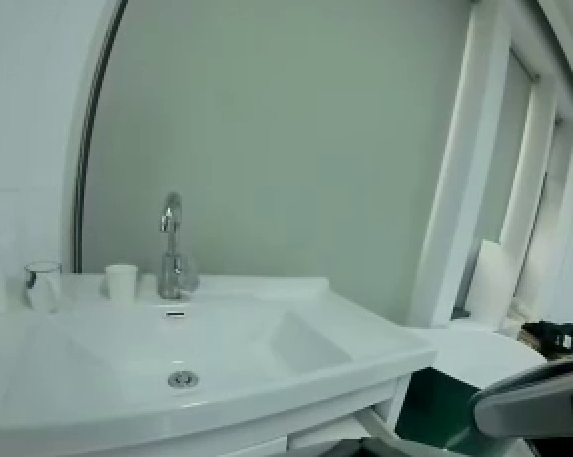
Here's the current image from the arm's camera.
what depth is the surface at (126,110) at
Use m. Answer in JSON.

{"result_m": 0.85}

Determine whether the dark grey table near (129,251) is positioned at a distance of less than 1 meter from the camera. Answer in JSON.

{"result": null}

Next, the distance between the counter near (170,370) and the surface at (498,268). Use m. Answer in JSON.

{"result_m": 2.37}

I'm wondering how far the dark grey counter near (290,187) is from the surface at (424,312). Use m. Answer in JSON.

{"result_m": null}

